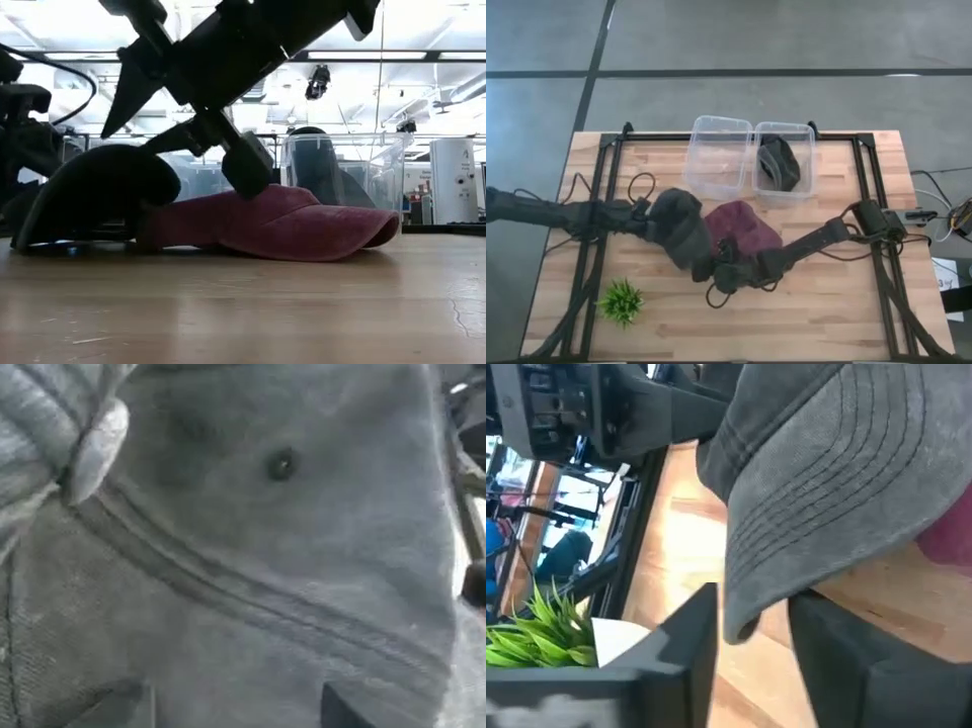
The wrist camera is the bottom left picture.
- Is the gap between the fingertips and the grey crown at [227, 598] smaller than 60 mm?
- yep
